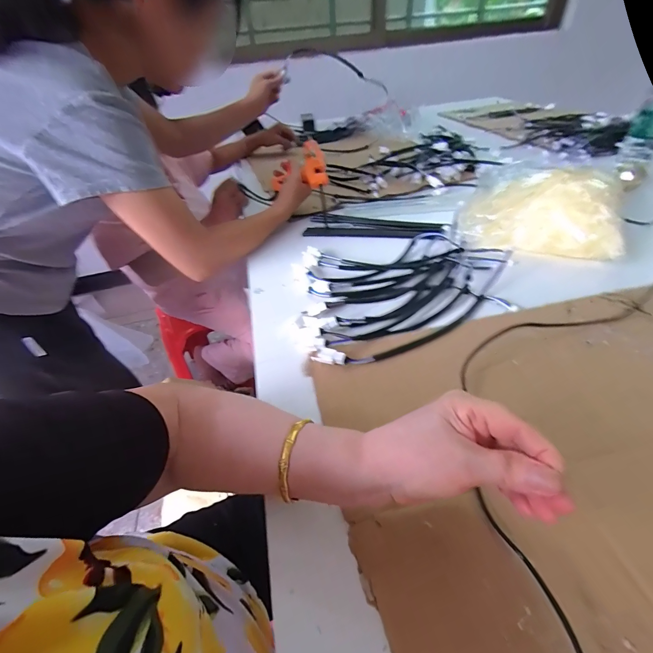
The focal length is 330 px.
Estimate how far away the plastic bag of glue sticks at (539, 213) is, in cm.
54.5
